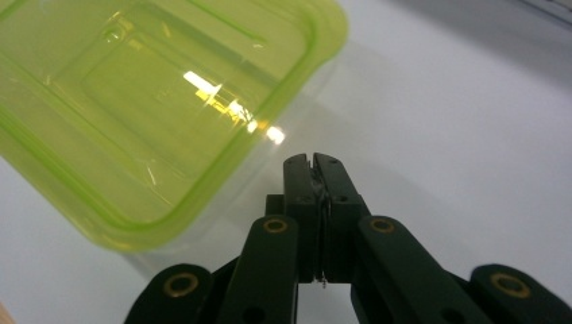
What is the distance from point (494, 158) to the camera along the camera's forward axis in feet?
0.449

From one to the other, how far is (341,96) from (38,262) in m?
0.166

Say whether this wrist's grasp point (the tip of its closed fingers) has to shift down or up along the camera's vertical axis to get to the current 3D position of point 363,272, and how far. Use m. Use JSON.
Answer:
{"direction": "down", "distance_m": 0.019}

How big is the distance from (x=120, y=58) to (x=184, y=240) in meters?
0.112

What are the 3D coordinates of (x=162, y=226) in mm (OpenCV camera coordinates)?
(-58, 30, 137)

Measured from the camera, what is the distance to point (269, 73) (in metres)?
0.159

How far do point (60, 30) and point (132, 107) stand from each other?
78 mm

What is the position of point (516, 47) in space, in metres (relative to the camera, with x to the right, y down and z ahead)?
(0.121, -0.060, 0.153)

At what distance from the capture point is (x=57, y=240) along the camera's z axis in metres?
0.138

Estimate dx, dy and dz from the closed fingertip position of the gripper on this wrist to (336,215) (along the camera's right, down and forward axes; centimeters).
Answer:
(0.4, 0.7, -3.8)

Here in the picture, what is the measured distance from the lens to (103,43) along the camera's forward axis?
0.172 metres

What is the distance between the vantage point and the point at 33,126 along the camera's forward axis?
157mm

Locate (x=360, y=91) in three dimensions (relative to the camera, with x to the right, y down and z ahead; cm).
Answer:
(3.9, -3.7, 15.2)

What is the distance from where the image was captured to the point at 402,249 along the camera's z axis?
0.061 m

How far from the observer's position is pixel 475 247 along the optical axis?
4.95 inches

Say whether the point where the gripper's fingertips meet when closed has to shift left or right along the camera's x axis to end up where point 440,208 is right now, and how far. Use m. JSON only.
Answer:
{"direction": "right", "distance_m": 0.061}

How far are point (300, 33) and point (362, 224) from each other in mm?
130

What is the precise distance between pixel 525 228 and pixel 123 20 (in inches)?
9.38

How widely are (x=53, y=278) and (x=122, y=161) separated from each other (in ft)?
0.198

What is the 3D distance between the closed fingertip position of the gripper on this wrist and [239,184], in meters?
0.042

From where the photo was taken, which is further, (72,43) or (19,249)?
(72,43)

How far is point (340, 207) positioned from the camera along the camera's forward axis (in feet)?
0.244

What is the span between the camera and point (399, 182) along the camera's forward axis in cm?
13.6

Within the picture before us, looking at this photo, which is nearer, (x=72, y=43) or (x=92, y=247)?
(x=92, y=247)
